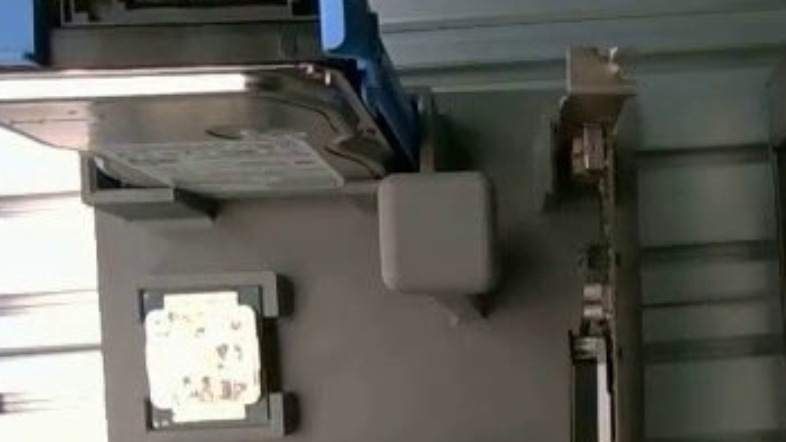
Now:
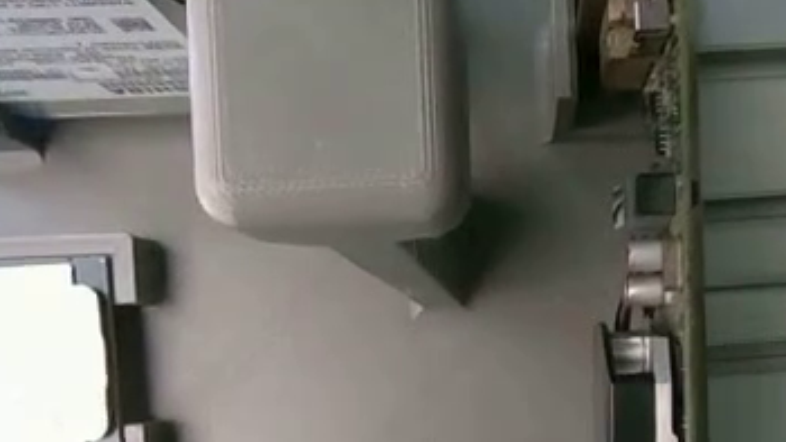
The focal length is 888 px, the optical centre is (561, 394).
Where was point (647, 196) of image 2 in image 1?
[594, 258]
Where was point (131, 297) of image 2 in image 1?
[275, 312]
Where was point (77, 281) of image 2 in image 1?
[241, 302]
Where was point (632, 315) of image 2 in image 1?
[590, 324]
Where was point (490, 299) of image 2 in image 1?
[502, 314]
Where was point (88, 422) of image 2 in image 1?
[247, 392]
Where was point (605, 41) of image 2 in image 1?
[572, 161]
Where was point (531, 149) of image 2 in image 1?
[529, 215]
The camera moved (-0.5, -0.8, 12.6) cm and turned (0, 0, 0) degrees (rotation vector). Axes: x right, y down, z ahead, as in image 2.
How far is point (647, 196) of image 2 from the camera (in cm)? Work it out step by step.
In image 1: (594, 258)
Lens distortion: small
Without the rotation = (594, 258) rotated by (0, 0, 0) degrees = (594, 258)
Parallax in y = 258 - 196 = 62 px
Pixels from centre = 258 - 394 = -136 px
Depth = (focal length · move down - pixels from centre · move ahead) / parallax = (888 · (-0.8) - (-136) · 12.6) / 62 = (-710.4 - (-1713.6)) / 62 = 1003.2 / 62 = 16.2 cm
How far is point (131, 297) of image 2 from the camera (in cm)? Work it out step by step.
In image 1: (275, 312)
Lens distortion: small
Without the rotation = (275, 312) rotated by (0, 0, 0) degrees = (275, 312)
Parallax in x = 275 - 131 = 144 px
Pixels from centre = 275 - 561 = -286 px
Depth = (focal length · move right - pixels from centre · move ahead) / parallax = (888 · (-0.5) - (-286) · 12.6) / 144 = (-444 - (-3603.6)) / 144 = 3159.6 / 144 = 21.9 cm
